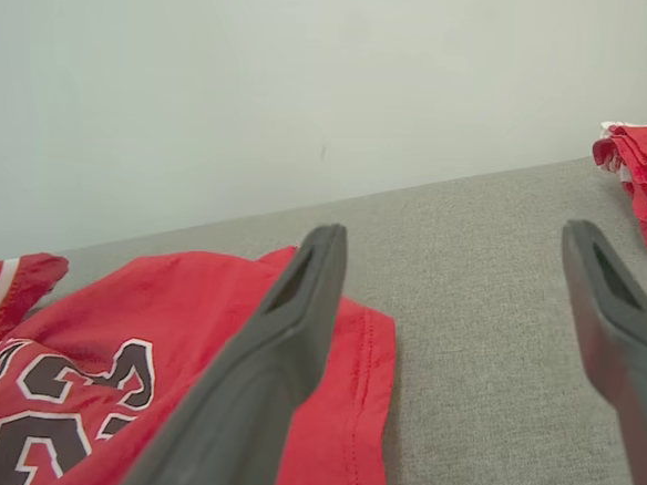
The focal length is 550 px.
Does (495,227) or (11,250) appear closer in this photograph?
(495,227)

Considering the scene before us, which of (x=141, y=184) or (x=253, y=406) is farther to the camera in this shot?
(x=141, y=184)

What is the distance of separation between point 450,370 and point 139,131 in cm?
53.8

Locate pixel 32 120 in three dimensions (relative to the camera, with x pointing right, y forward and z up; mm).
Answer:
(-329, 716, 145)

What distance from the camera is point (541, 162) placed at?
61.5 cm

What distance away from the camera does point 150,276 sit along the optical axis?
377mm

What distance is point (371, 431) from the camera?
24.4cm

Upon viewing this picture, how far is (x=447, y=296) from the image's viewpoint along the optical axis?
325 mm

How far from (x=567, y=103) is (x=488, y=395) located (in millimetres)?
441

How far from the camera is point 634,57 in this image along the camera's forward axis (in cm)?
53.1

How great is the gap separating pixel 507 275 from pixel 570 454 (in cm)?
12.5

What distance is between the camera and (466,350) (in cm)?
28.2

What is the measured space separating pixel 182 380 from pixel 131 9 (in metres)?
0.47

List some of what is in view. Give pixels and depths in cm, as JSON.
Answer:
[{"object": "garment", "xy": [41, 360], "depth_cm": 34.5}]

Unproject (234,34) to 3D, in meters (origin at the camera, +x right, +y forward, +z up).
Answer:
(-0.096, 0.616, 0.227)

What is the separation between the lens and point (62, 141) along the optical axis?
2.371ft

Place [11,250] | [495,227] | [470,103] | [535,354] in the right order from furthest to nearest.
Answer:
1. [11,250]
2. [470,103]
3. [495,227]
4. [535,354]

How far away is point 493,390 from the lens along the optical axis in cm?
25.7
